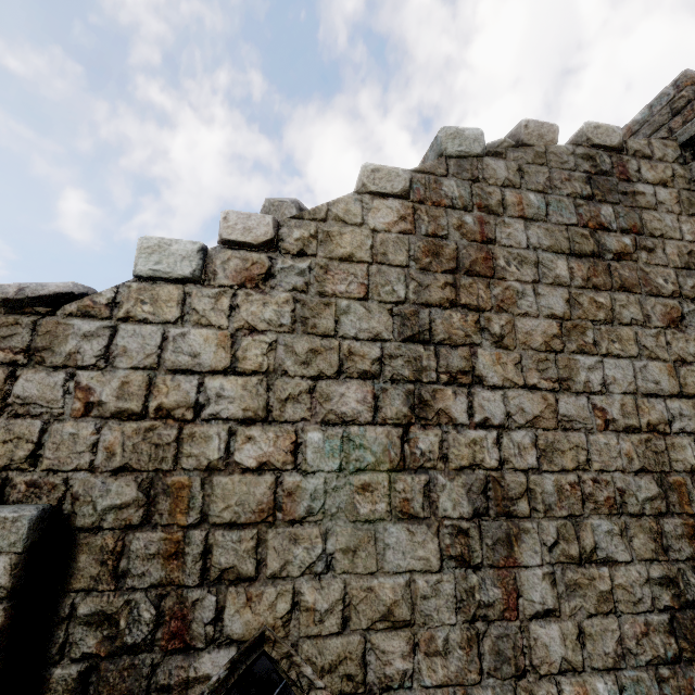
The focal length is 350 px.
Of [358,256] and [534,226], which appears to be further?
[534,226]

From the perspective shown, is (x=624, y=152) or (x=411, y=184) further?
(x=624, y=152)

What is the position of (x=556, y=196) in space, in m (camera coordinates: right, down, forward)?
(3.03, -2.19, 5.03)

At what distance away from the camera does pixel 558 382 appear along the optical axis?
4301 millimetres

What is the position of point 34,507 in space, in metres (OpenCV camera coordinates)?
(-2.46, 1.26, 2.73)

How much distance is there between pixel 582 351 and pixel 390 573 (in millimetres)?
3558

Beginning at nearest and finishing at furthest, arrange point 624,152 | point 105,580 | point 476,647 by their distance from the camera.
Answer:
point 105,580 < point 476,647 < point 624,152

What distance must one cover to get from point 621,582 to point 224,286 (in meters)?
5.40

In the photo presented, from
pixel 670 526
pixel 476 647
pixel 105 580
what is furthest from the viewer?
pixel 670 526

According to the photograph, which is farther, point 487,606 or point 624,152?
point 624,152

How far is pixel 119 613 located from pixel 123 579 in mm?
248

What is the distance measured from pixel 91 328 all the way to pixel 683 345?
23.9 ft

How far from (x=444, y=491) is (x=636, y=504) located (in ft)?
7.86

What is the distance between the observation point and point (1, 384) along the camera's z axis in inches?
123

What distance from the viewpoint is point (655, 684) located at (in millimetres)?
3568

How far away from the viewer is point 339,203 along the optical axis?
14.1ft

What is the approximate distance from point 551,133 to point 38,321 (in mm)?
6991

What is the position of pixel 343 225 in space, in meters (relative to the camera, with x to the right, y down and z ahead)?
(-0.05, -1.49, 4.25)

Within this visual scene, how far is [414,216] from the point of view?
4488 mm

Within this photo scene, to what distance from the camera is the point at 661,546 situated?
3.99 m

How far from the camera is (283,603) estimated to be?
125 inches

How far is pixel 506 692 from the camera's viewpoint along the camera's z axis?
3.31 m

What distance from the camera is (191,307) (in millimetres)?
3639
